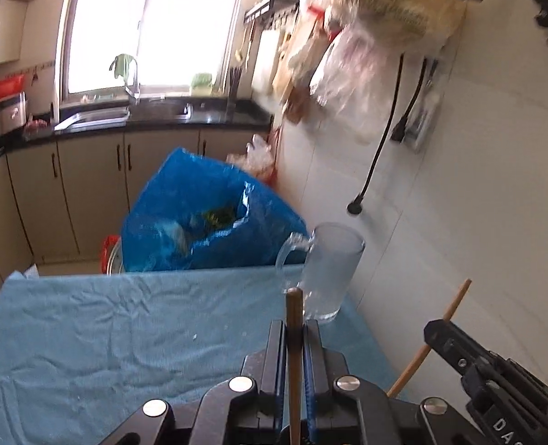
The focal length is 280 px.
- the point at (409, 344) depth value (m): 0.476
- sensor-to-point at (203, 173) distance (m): 0.696
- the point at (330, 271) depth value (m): 0.394
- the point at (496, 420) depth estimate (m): 0.067
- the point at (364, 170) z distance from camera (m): 0.640
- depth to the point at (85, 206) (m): 1.234
